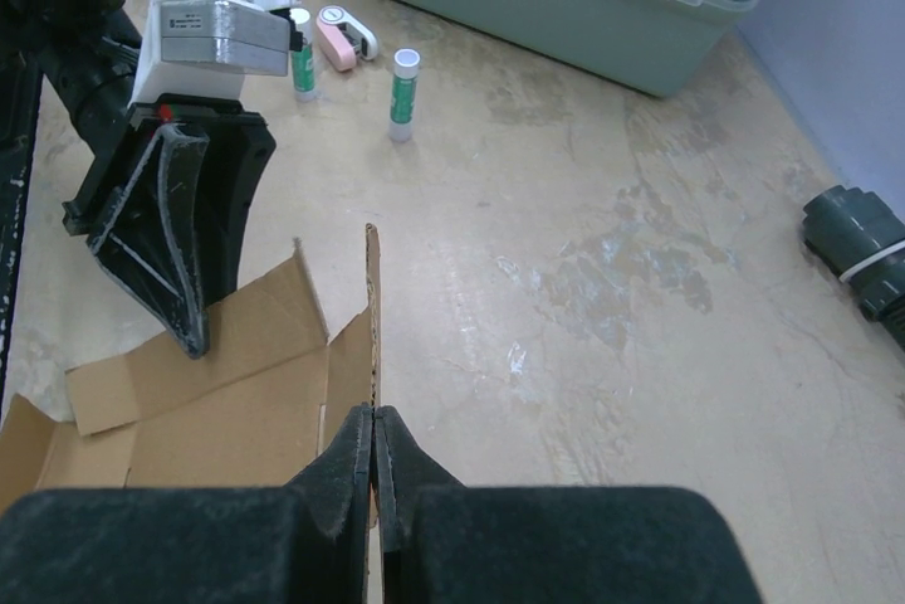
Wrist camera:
Question: Measure the sideways offset of the cardboard at pixel column 221, row 420 from the jaws.
Answer: 3.4 inches to the left, roughly.

Question: From the camera, how far is the cardboard at pixel column 221, row 420?
Answer: The cardboard at pixel column 221, row 420 sits about 12.0 inches away.

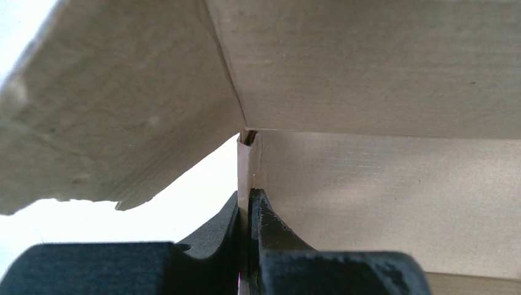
Question: Measure the sideways offset of the plain brown cardboard paper box at pixel column 427, row 163 from the jaws.
Answer: 4.2 inches to the right, roughly.

Question: From the camera, how far is the plain brown cardboard paper box at pixel column 427, row 163?
Answer: The plain brown cardboard paper box at pixel column 427, row 163 sits about 6.2 inches away.

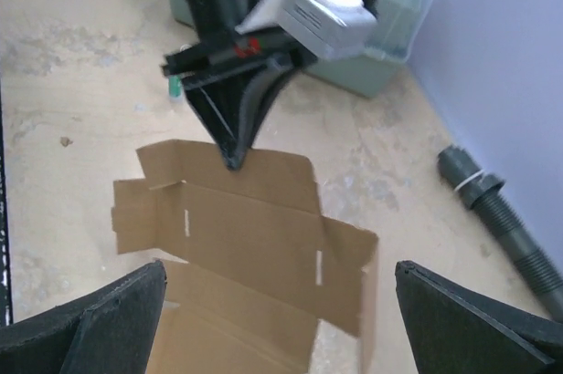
Question: Measure the sideways offset of the cardboard at pixel column 277, row 273 from the jaws.
Answer: 0.2 inches to the left, roughly.

Question: From the camera, how far is the cardboard at pixel column 277, row 273?
Answer: The cardboard at pixel column 277, row 273 sits about 13.6 inches away.

